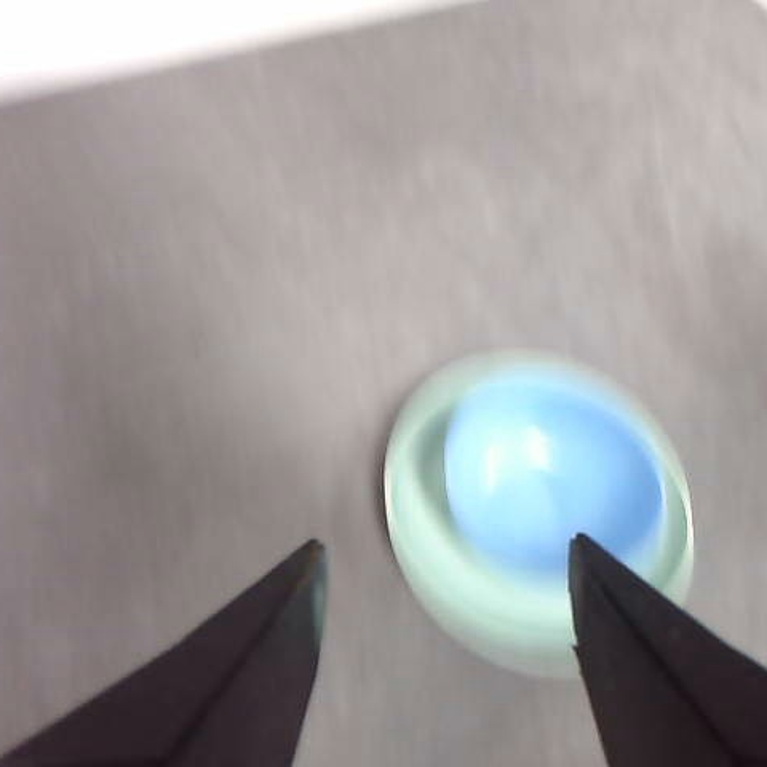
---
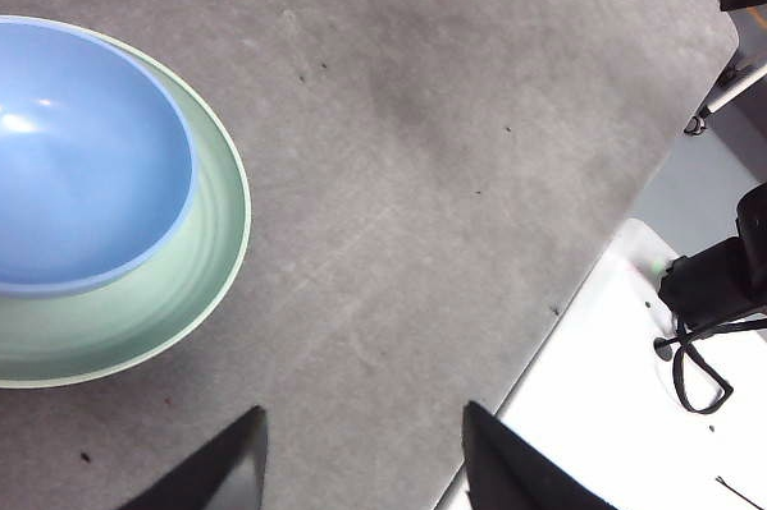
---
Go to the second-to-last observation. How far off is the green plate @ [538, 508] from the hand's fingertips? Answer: 356 mm
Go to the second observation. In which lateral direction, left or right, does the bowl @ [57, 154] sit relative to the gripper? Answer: left
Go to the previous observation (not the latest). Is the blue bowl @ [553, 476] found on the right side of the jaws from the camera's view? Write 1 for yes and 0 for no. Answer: 1
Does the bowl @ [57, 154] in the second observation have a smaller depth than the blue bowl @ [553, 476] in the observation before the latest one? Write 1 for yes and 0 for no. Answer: 1
